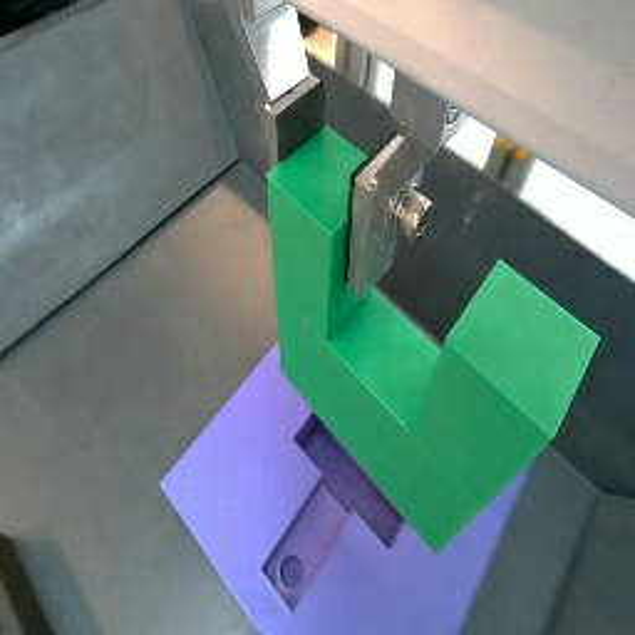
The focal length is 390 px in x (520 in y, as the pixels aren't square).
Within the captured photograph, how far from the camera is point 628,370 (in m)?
0.294

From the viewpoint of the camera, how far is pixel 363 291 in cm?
14.4

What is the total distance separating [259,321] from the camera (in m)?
0.455

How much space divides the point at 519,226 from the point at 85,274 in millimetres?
466

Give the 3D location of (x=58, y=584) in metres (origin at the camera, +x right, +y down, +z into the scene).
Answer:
(-0.220, 0.175, 0.335)

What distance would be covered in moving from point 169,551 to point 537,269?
0.365 meters

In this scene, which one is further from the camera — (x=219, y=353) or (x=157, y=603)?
(x=219, y=353)

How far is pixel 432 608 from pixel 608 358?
20.1cm

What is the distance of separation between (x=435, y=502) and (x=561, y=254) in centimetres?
20.9

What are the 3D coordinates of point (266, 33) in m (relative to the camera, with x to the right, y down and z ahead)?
(-0.014, -0.070, 0.126)

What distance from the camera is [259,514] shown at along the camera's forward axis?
1.026 feet

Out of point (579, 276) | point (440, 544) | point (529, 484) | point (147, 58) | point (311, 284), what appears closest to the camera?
point (311, 284)

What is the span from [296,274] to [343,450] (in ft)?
0.781

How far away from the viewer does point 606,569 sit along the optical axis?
0.330 meters

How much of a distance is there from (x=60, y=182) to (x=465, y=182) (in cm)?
44.1

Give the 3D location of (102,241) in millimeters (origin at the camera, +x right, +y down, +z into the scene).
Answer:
(-256, -70, 474)

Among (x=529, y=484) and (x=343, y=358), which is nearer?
(x=343, y=358)

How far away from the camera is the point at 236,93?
0.495 meters

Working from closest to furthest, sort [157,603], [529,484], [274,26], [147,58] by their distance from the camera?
[274,26] < [157,603] < [529,484] < [147,58]

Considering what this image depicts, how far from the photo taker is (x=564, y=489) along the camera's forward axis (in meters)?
0.379

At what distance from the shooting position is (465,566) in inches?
11.74

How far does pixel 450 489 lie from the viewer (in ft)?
0.473

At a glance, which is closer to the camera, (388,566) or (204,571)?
(388,566)
